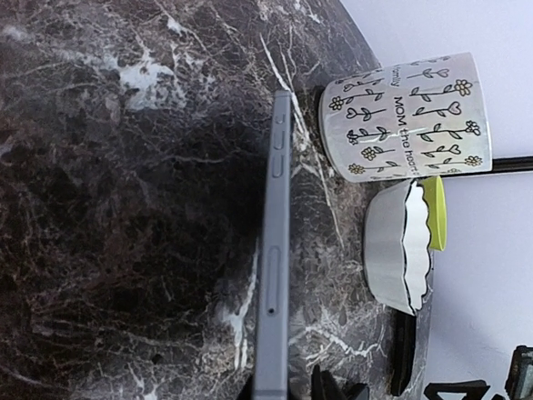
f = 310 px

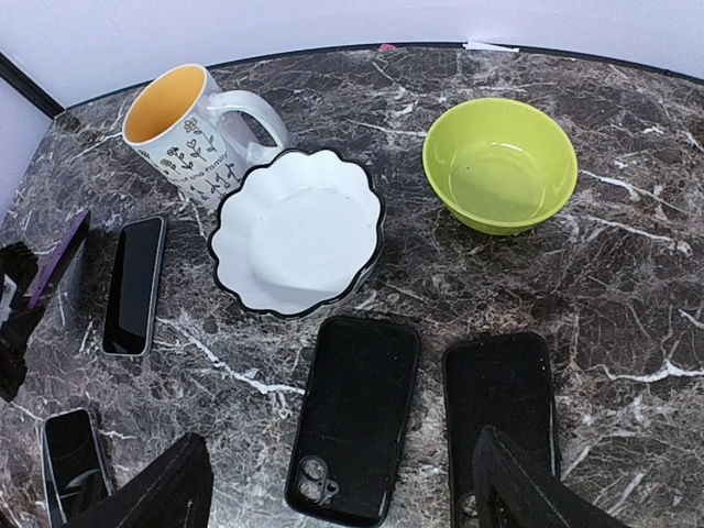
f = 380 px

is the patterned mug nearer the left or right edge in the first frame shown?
right
